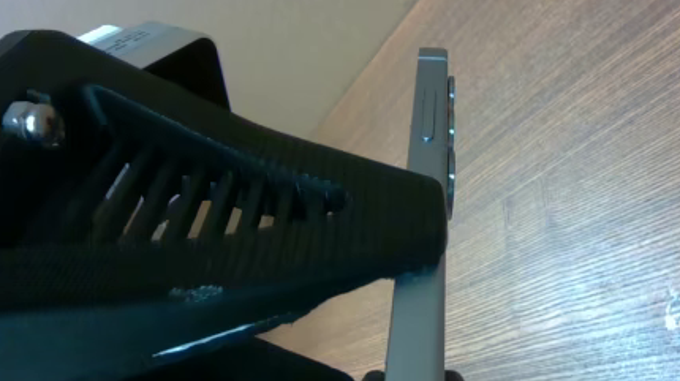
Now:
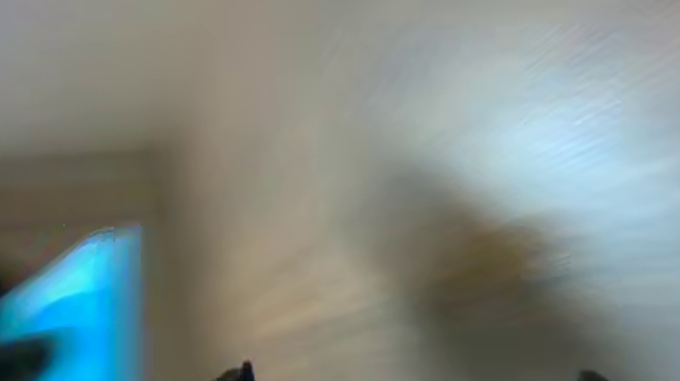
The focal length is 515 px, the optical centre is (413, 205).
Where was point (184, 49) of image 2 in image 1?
[335, 97]
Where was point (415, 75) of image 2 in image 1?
[674, 107]
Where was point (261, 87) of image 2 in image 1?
hidden
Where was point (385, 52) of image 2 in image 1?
[633, 89]
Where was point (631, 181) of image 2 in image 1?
out of view
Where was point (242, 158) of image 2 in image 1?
hidden
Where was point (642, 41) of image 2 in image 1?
out of view
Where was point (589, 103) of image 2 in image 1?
out of view
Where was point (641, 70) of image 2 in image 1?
out of view
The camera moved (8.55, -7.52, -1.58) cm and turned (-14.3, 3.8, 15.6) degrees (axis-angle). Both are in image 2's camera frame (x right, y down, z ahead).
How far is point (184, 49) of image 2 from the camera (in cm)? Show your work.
In image 1: (335, 97)
Lens distortion: small
With the camera's turn undone = (335, 97) rotated by (14.3, -3.8, -15.6) degrees = (244, -15)
Disparity in y = -15 - 49 = -64 px
Pixels from centre = -15 - 205 = -220 px
Depth = (focal length * move down - pixels from centre * move ahead) / disparity = (515 * (-7.52) - (-220) * (-1.58)) / (-64) = (-3872.8 - 347.6) / (-64) = -4220.4 / (-64) = 65.9 cm
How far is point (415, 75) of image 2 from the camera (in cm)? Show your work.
In image 1: (674, 107)
Lens distortion: small
With the camera's turn undone = (674, 107) rotated by (14.3, -3.8, -15.6) degrees = (600, -99)
Disparity in x = 600 - 415 = 185 px
Pixels from centre = 600 - 413 = 187 px
Depth = (focal length * move right - pixels from centre * move ahead) / disparity = (515 * 8.55 - 187 * (-1.58)) / 185 = (4403.25 - (-295.46)) / 185 = 4698.71 / 185 = 25.4 cm
